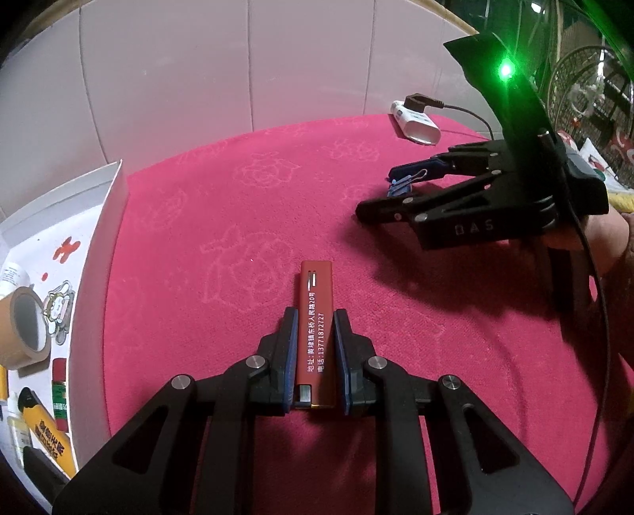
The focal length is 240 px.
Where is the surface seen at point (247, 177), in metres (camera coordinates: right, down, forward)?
(-0.061, -0.076, 0.211)

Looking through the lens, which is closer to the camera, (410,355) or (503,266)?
(410,355)

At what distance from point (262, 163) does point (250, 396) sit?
216 mm

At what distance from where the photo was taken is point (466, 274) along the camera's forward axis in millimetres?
148

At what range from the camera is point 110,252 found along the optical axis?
0.14m

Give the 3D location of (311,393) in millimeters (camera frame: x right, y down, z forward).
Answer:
(-1, 54, 88)

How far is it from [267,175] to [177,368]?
176mm

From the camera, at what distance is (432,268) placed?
0.15m

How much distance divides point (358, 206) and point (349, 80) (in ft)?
0.86

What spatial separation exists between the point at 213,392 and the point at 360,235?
13.5 centimetres

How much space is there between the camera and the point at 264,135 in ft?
0.91

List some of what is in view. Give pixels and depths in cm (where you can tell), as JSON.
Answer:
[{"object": "clip", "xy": [400, 185], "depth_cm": 19.2}, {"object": "white tray", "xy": [92, 253]}, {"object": "tape roll", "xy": [23, 329]}, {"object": "red lighter", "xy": [316, 317], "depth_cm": 11.0}, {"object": "yellow lighter", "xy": [45, 435]}]

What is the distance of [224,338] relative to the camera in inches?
4.60

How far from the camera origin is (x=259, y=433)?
8.8cm

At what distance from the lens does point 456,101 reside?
433 mm

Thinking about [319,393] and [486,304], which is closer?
[319,393]

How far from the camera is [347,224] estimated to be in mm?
175

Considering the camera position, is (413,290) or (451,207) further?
(413,290)
